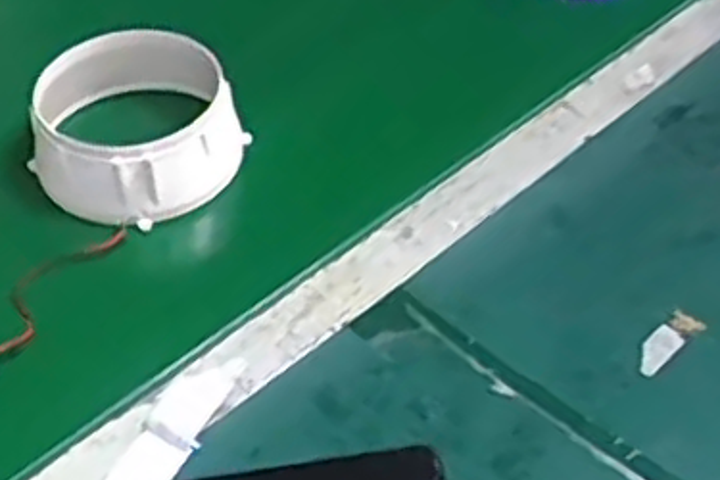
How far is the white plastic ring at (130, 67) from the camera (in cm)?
69.2
